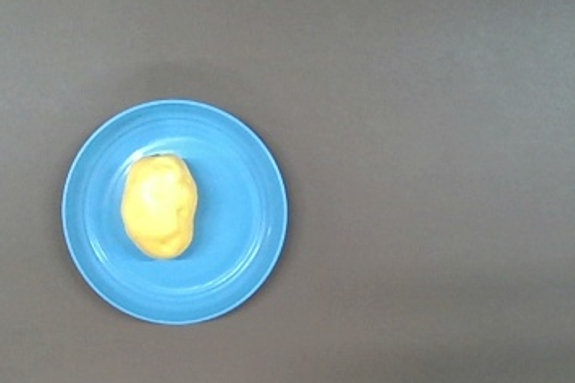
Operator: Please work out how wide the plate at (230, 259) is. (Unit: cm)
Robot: 20.1 centimetres, roughly.
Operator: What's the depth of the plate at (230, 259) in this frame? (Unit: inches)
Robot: I'd estimate 22.7 inches.
